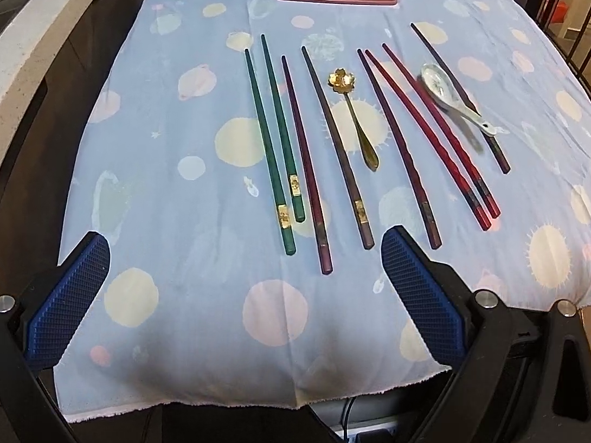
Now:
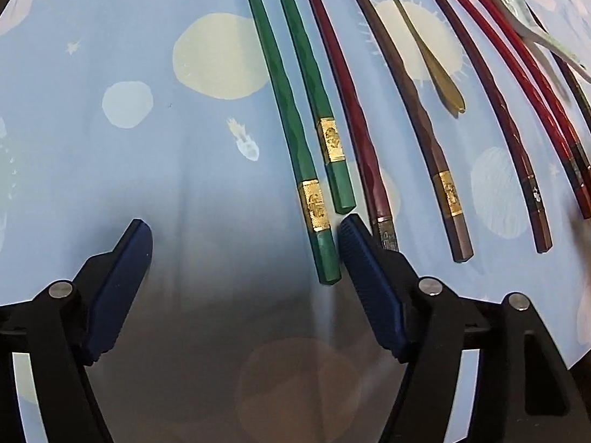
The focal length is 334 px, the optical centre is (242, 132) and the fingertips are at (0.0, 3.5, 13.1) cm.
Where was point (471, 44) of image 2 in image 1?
[395, 124]
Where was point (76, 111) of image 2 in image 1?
[162, 171]
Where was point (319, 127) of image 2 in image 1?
[289, 179]
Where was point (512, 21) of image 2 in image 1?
[436, 101]
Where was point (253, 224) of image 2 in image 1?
[254, 225]
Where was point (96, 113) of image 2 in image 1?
[175, 172]
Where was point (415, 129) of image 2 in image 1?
[345, 178]
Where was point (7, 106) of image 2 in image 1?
[116, 167]
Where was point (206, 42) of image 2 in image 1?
[232, 135]
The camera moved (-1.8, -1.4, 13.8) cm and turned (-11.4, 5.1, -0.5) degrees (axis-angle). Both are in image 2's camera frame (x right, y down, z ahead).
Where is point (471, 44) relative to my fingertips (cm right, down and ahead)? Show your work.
In image 1: (395, 124)
Lens distortion: too large to triangulate
Depth ≈ 16.1 cm
Right of the camera ≈ 13.8 cm
Down from the camera ≈ -5.3 cm
Offset = (right, down, depth) - fingertips = (13.8, -5.3, 16.1) - (0.0, 3.5, 13.1) = (13.8, -8.8, 3.0) cm
If I closed now, would that point be between the fingertips? no
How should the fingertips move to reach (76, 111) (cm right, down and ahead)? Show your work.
In image 1: (162, 171)
Lens distortion: too large to triangulate
Depth ≈ 14.4 cm
Right of the camera ≈ -7.9 cm
Down from the camera ≈ -1.0 cm
Offset = (right, down, depth) - fingertips = (-7.9, -1.0, 14.4) - (0.0, 3.5, 13.1) = (-7.9, -4.5, 1.3) cm
If I closed now, would that point be between the fingertips? no
